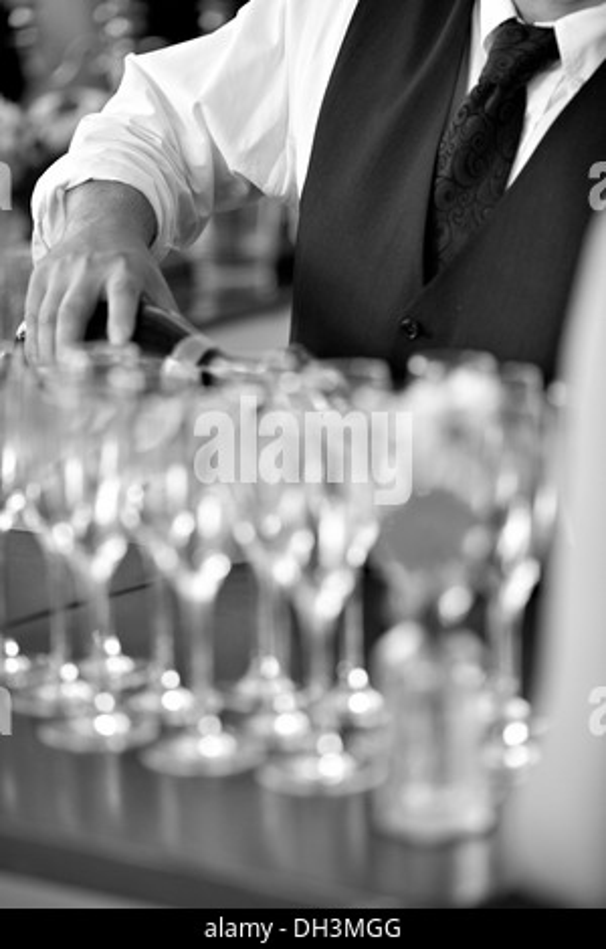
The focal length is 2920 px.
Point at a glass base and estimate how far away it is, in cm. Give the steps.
Position in the image: (322, 774)
Opposite edges: (257, 776), (384, 774)
Size in the image = √((384 − 257)² + (776 − 774)²) = 127 px
Physical size ≈ 6.5 cm
Depth = focal length × physical size / size in the image = 2920 × 6.5 / 127 = 149.4 cm
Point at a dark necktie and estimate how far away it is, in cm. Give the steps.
Position in the image: (485, 140)
Opposite edges: (431, 275), (530, 27)
Size in the image = √((530 − 431)² + (275 − 27)²) = 267 px
Physical size ≈ 18.5 cm
Depth = focal length × physical size / size in the image = 2920 × 18.5 / 267 = 202.3 cm
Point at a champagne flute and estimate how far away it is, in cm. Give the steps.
Position in the image: (516, 562)
Opposite edges: (508, 772), (524, 364)
Size in the image = √((524 − 508)² + (772 − 364)²) = 408 px
Physical size ≈ 21.1 cm
Depth = focal length × physical size / size in the image = 2920 × 21.1 / 408 = 151.0 cm
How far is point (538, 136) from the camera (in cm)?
200.1
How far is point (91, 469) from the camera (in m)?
1.572
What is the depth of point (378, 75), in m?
2.119
